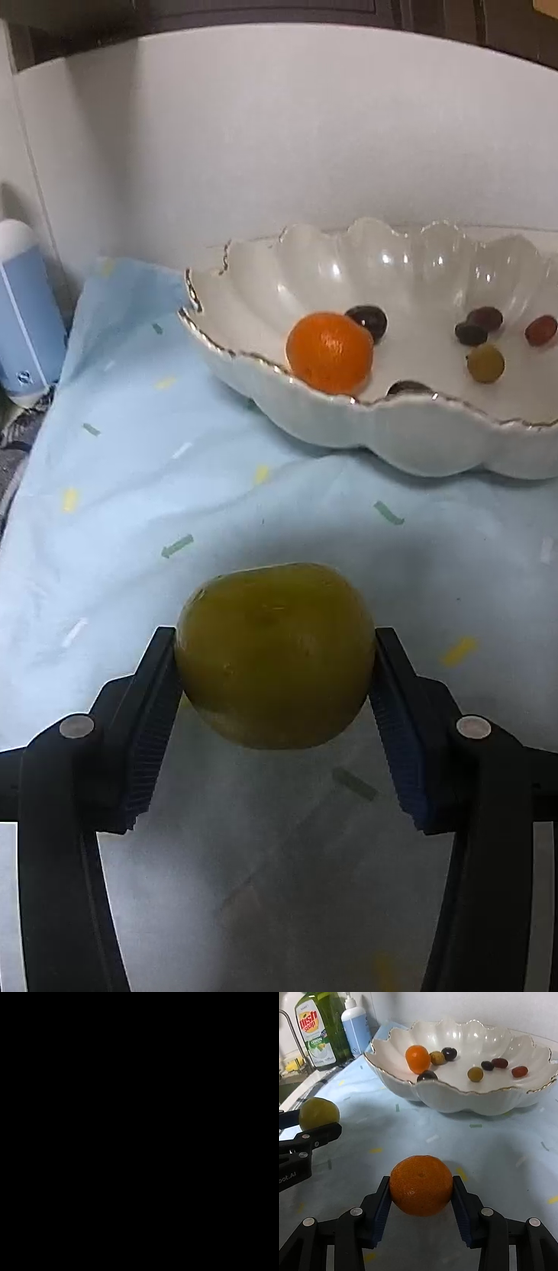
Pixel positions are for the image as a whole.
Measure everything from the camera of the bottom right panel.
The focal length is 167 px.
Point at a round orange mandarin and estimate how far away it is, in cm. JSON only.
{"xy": [421, 1184], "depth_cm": 9.7}
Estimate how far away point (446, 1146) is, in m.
0.169
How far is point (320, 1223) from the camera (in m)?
0.066
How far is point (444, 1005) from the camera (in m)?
0.284
